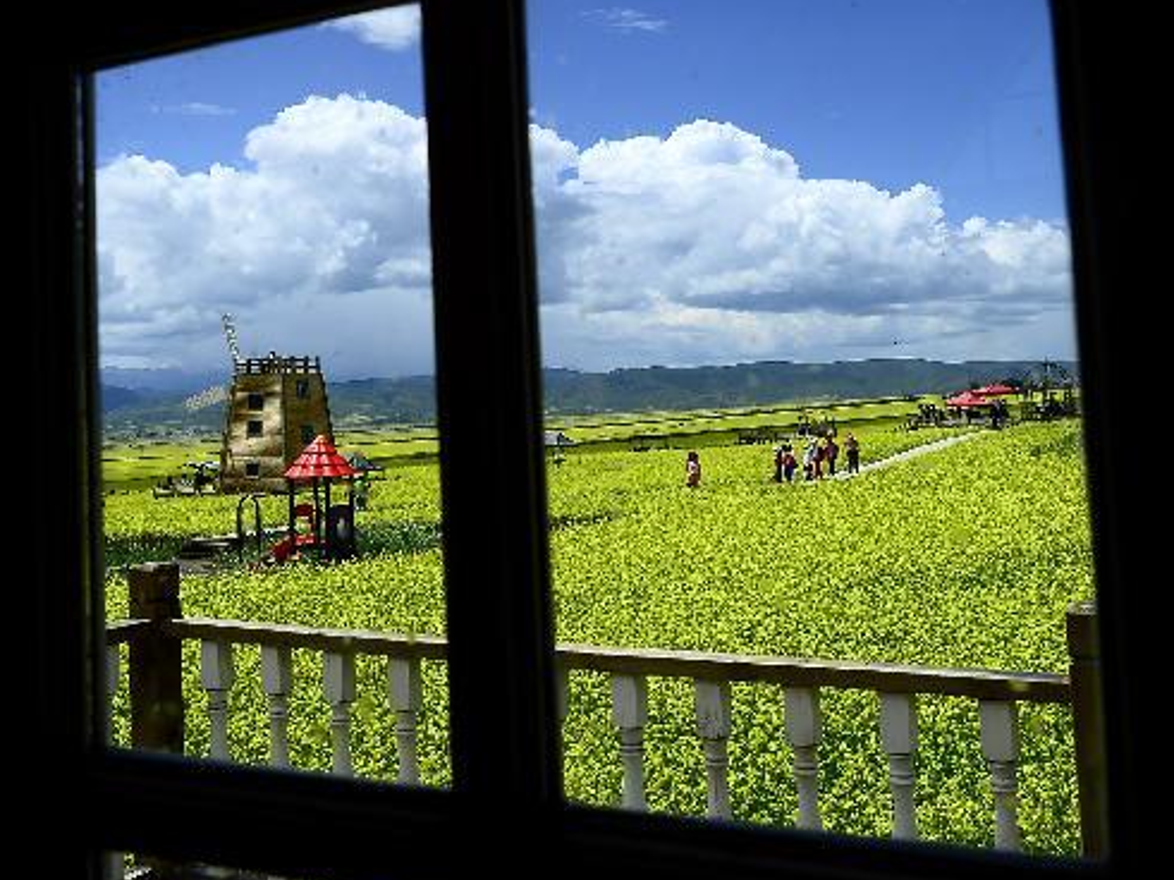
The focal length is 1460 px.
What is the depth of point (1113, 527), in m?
2.104
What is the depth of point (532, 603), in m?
2.243
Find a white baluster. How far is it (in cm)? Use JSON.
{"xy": [716, 766], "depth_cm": 427.5}
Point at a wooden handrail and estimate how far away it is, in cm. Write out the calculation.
Location: (646, 661)
Endpoints: (115, 625), (1062, 689)
Size in the image = √((1062 − 115)² + (689 − 625)²) = 949 px
Physical size ≈ 264.6 cm
Depth = focal length × physical size / size in the image = 1460 × 264.6 / 949 = 407.1 cm
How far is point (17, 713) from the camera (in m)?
2.379
